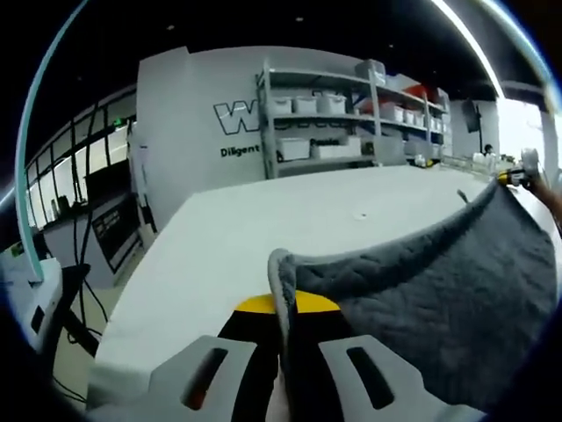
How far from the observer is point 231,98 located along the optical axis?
2.12 meters

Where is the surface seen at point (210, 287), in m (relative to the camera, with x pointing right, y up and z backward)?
(-0.101, -0.103, -0.223)

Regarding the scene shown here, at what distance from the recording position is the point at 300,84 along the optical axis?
227.9 cm

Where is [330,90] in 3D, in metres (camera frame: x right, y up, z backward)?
(0.730, 1.913, -2.490)

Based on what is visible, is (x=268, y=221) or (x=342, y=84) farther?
(x=342, y=84)

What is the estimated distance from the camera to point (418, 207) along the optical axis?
1.291 ft

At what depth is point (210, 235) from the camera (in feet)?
1.24

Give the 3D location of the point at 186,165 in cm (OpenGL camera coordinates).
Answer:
(-128.9, 58.2, -215.0)

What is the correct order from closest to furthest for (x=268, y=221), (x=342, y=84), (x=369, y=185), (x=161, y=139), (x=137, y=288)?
(x=137, y=288)
(x=268, y=221)
(x=369, y=185)
(x=161, y=139)
(x=342, y=84)

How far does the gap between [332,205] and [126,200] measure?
2330 millimetres

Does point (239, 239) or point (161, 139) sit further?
point (161, 139)

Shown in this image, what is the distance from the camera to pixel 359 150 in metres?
2.45

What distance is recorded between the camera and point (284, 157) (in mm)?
2203

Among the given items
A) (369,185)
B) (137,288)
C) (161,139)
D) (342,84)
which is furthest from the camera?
(342,84)

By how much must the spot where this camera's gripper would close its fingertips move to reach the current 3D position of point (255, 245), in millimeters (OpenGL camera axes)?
(-49, -12, -198)

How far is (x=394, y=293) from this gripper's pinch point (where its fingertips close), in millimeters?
140

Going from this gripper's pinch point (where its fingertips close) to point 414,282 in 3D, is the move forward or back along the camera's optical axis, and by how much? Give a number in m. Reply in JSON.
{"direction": "forward", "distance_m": 0.038}

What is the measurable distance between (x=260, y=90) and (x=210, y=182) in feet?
4.72

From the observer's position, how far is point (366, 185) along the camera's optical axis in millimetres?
657

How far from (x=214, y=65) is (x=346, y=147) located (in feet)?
7.24

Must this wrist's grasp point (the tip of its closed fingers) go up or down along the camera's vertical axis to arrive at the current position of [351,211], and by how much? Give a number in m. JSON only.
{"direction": "up", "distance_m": 0.048}

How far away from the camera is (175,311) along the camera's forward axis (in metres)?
0.17

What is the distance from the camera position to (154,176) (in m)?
1.97

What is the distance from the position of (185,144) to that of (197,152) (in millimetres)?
196

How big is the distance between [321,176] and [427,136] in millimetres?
3205

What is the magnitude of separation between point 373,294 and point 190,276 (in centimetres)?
25.2
